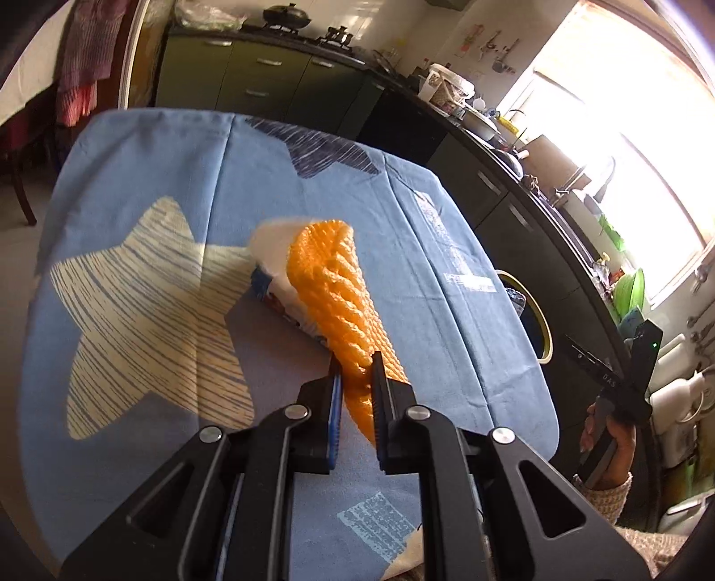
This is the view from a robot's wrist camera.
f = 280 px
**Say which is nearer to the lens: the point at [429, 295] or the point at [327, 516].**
the point at [327, 516]

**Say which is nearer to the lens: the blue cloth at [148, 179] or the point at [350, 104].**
the blue cloth at [148, 179]

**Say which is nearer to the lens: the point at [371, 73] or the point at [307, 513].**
the point at [307, 513]

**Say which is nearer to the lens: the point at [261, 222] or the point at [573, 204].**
the point at [261, 222]

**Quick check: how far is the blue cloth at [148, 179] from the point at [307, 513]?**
34.7cm

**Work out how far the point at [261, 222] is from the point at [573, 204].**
143.8cm

